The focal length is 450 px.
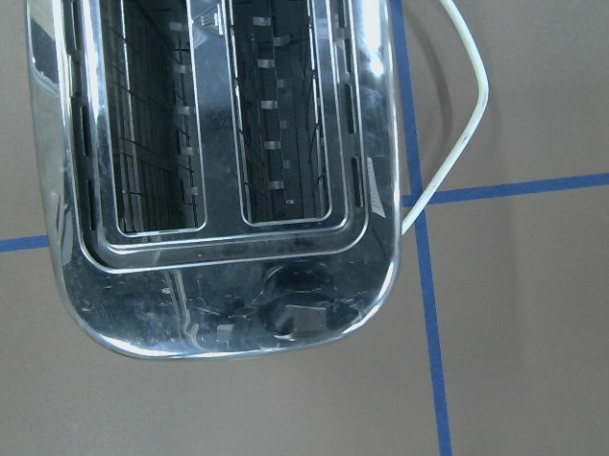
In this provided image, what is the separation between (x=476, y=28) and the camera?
36.8cm

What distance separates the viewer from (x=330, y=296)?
7.36 inches

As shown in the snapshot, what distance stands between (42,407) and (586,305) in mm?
458

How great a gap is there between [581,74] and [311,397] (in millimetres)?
349

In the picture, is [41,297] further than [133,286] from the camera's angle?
Yes

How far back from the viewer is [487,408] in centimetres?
36.9

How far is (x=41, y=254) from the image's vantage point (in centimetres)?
36.8

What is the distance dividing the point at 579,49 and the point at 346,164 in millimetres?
303

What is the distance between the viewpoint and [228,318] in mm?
186

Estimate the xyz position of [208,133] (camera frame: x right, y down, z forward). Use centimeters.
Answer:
(-4.0, -3.9, 18.6)

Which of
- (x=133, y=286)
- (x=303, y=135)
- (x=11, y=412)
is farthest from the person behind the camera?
(x=11, y=412)

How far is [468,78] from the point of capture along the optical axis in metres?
0.368

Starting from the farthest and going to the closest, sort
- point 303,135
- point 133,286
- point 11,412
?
point 11,412, point 303,135, point 133,286

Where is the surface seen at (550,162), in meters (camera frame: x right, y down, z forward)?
(0.204, -0.054, 0.369)

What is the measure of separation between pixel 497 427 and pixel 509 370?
4.9cm

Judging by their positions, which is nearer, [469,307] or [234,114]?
[234,114]

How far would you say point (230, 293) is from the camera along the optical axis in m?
0.186

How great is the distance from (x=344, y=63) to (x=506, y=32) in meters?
0.252

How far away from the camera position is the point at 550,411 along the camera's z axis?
369 mm

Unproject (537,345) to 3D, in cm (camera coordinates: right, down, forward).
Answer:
(19.3, 9.7, 36.9)

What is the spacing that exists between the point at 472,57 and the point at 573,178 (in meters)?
0.132

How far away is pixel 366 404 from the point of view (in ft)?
1.208

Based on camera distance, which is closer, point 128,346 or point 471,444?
point 128,346
